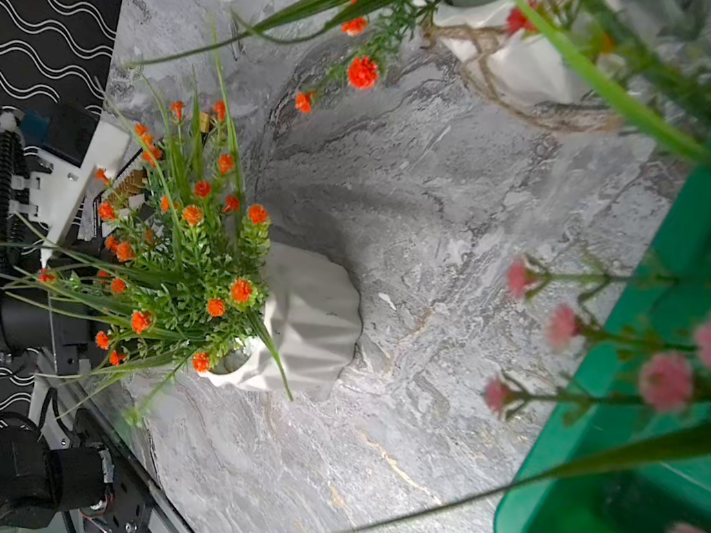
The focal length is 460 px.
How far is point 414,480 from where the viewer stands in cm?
27.4

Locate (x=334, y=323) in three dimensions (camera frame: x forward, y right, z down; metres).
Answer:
(0.287, -0.015, 0.033)

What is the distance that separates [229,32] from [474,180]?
0.285 meters

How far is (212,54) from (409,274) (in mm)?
302

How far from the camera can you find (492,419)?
259mm

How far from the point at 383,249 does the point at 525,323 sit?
0.090 metres

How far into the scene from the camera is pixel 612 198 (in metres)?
0.249

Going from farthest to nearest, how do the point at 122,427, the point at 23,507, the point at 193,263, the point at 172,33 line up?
1. the point at 172,33
2. the point at 122,427
3. the point at 23,507
4. the point at 193,263

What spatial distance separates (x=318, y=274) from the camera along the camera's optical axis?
29.3 cm

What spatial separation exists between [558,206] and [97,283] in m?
0.229

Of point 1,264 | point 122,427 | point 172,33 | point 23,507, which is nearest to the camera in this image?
point 1,264

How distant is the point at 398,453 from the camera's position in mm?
282

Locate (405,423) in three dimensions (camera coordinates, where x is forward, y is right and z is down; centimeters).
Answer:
(28.2, 2.7, 8.6)

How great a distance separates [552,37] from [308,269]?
0.178m

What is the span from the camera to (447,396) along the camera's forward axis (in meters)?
0.272

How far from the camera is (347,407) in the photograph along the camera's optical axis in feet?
1.002

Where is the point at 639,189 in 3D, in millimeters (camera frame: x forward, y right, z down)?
(244, 114, -28)

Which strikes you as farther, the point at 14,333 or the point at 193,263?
the point at 14,333

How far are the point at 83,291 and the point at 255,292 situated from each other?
10.1cm

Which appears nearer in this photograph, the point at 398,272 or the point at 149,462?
the point at 398,272

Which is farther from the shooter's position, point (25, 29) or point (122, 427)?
point (25, 29)

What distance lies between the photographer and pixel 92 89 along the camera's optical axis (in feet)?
2.038

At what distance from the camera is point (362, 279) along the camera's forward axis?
31.5 centimetres
